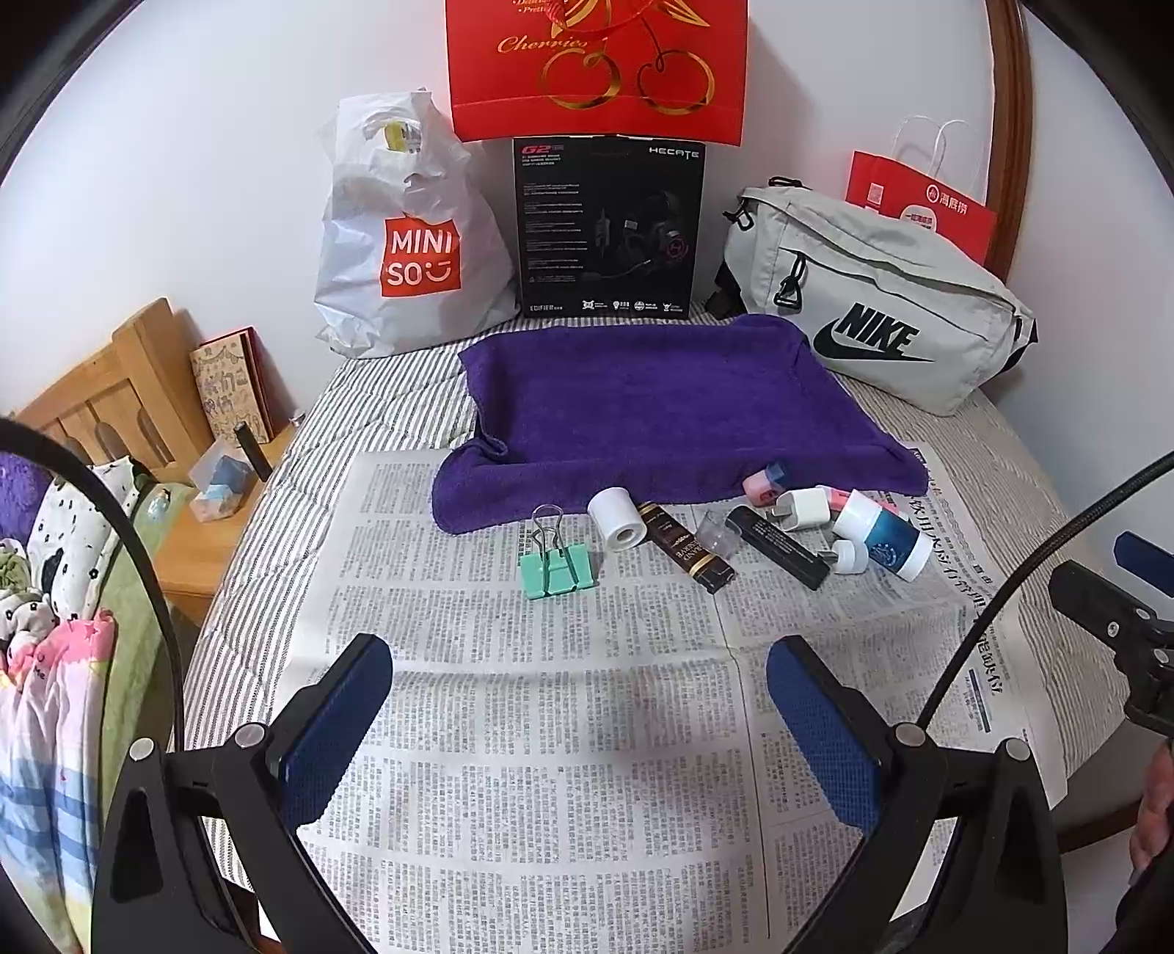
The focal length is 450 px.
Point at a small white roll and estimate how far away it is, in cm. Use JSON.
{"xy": [613, 511], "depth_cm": 28.1}
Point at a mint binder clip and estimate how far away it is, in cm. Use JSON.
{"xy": [556, 568], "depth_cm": 26.7}
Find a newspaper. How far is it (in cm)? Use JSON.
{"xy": [585, 770], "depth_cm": 19.2}
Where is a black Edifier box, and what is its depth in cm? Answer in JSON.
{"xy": [609, 210], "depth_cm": 42.1}
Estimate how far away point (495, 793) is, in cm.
18.5
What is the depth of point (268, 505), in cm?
32.4
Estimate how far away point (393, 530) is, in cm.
30.3
